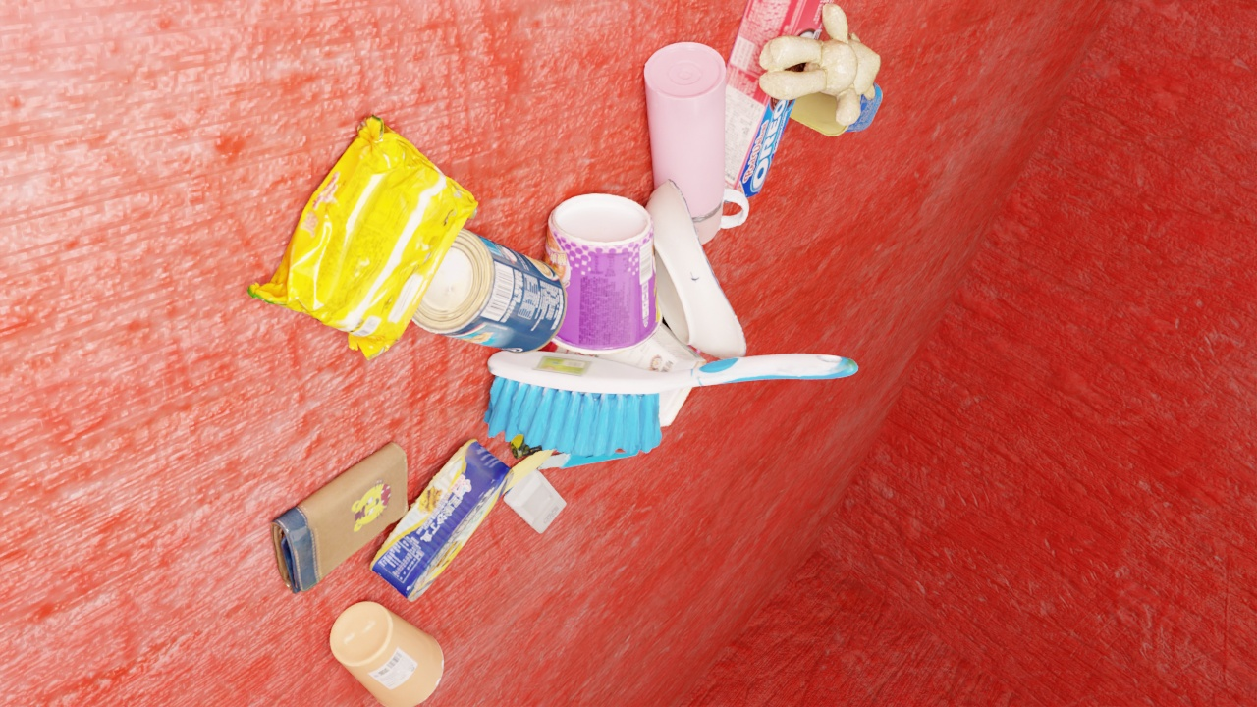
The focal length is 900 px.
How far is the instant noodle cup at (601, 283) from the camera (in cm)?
74.5
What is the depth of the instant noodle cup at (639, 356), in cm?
85.1
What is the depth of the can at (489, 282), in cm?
65.4
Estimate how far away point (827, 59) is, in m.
0.758
